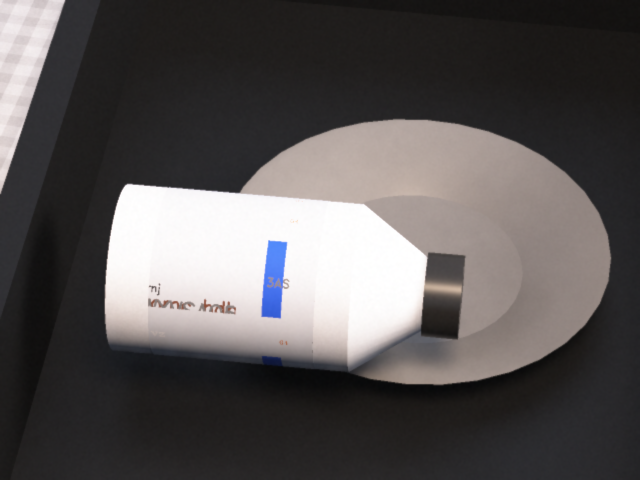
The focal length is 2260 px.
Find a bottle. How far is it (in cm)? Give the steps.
Position in the image: (269, 280)
Opposite edges: (107, 265), (461, 297)
Size in the image = sqrt((461 - 107)^2 + (297 - 265)^2) = 355 px
Actual size ≈ 12.3 cm
Distance = focal length * actual size / size in the image = 2260 * 12.3 / 355 = 78.3 cm
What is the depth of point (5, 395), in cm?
77.0
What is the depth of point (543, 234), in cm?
87.8
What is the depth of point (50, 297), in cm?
83.5
